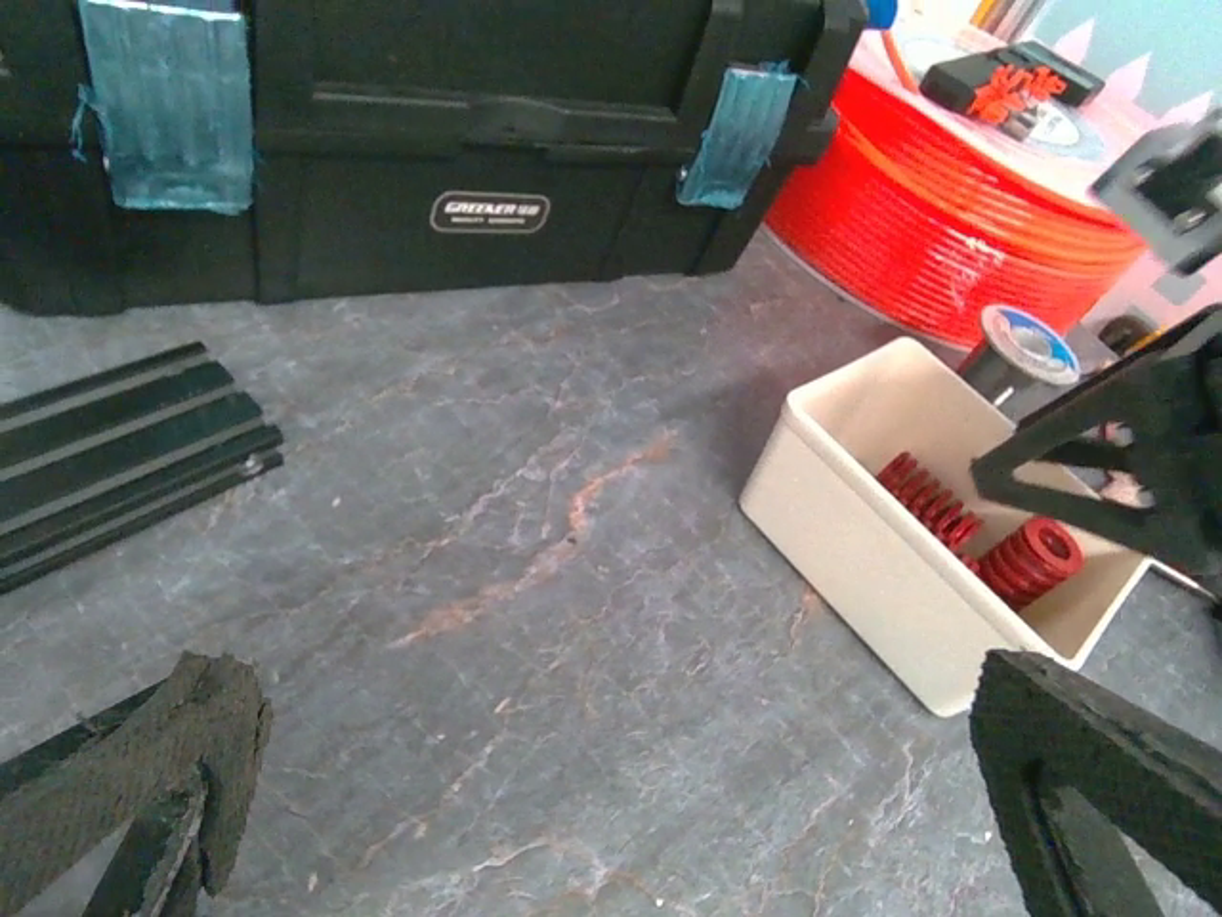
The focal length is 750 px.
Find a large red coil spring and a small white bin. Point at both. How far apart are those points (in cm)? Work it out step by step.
Large red coil spring: at (1037, 558), depth ≈ 32.0 cm
Small white bin: at (888, 577), depth ≈ 30.3 cm
Gap in the image plane ≈ 7.1 cm
Depth gap = 32.0 - 30.3 = 1.7 cm
Straight-line distance = √(gap in the image plane² + depth gap²) = √(7.1² + 1.7²) = 7.3 cm
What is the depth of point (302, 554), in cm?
27.5
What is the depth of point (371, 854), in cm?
22.1
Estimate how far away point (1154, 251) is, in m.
0.219
